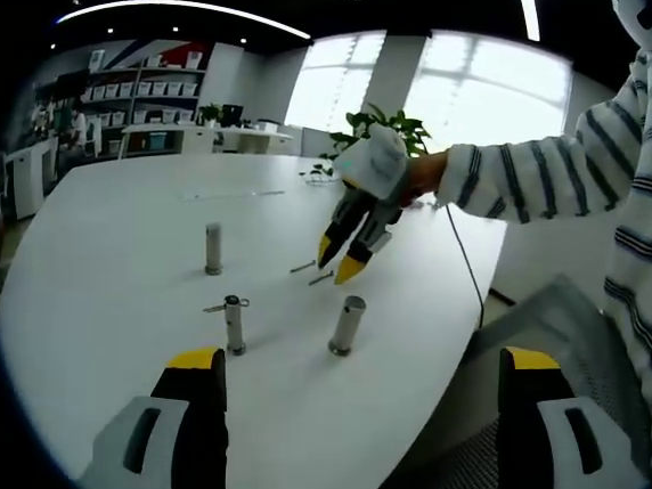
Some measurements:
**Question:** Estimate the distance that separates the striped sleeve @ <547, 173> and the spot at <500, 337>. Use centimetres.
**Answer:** That's roughly 23.1 centimetres.

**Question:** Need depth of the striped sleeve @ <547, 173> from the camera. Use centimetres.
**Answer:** That's 19.3 centimetres.

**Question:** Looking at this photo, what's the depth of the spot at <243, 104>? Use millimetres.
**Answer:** It's roughly 4647 millimetres from the lens.

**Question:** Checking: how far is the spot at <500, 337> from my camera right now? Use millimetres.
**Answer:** It's about 252 millimetres away.

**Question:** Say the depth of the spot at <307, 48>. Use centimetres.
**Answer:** Its depth is about 340.0 centimetres.

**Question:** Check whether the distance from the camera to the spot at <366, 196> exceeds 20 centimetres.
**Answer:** yep

